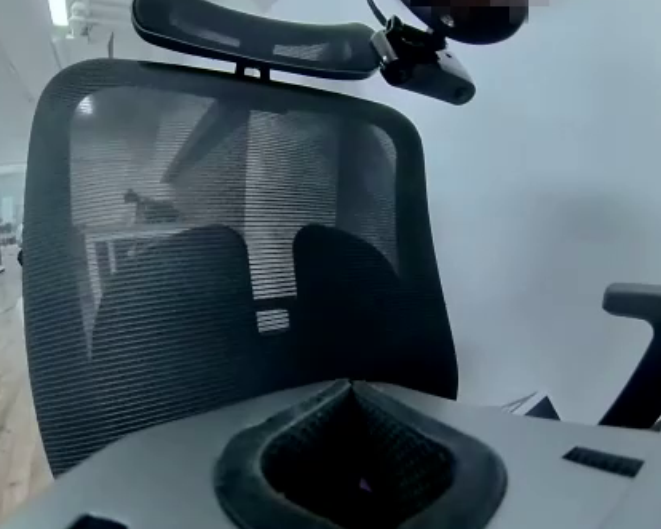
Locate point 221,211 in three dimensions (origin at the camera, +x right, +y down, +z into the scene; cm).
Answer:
(-11.0, -5.3, 22.8)

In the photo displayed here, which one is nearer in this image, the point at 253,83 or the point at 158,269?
the point at 158,269

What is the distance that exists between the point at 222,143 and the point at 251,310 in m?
0.185

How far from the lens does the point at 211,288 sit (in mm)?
210

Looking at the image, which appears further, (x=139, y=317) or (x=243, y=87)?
(x=243, y=87)

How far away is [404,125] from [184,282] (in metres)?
0.390

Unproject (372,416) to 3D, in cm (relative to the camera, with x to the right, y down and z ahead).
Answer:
(1.6, 6.2, 8.6)

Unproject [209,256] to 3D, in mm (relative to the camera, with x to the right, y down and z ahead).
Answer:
(-113, -7, 214)

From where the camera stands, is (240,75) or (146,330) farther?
(240,75)

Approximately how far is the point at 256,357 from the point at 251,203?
0.504 ft

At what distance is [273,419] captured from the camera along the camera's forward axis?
74 mm

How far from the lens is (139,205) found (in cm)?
19.4

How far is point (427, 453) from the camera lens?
62 mm

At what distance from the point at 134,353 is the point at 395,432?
0.215m

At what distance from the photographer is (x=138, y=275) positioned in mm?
185

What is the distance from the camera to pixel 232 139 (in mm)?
245

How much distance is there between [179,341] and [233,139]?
21.6 cm

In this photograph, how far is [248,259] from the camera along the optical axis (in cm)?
23.0

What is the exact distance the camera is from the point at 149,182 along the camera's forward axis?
0.201m

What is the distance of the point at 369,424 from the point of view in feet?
0.289

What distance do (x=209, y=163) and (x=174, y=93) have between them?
0.113m
